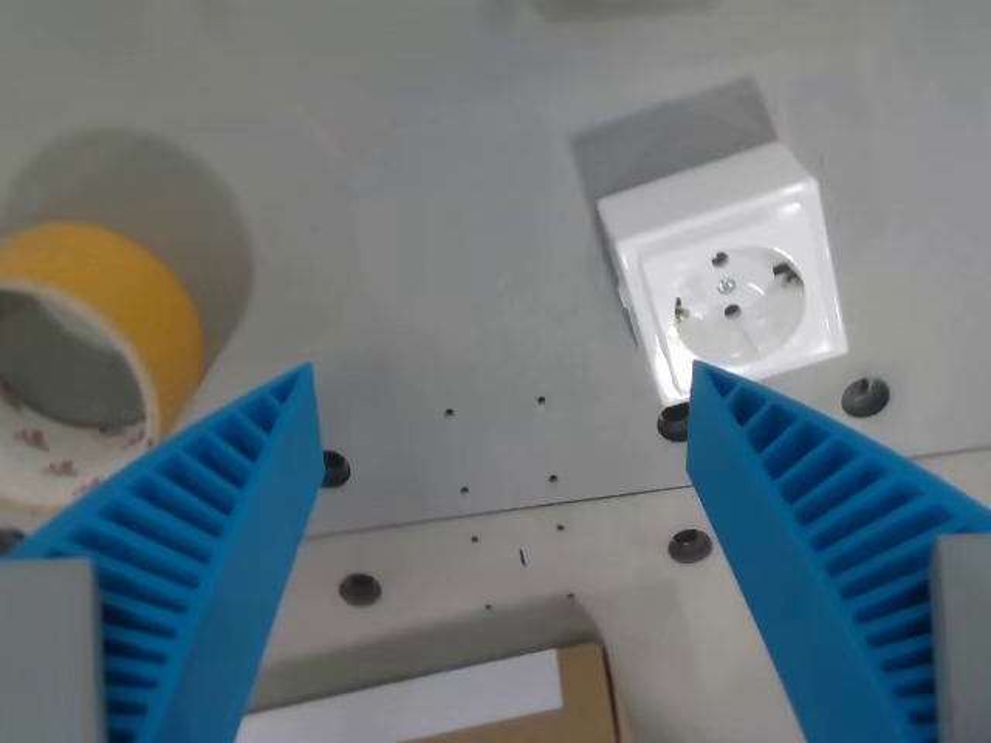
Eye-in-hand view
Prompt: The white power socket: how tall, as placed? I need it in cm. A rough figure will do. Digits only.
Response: 5

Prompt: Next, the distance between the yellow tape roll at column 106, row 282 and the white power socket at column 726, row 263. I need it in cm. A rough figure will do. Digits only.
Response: 20

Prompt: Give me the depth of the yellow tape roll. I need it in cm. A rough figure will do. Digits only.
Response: 30

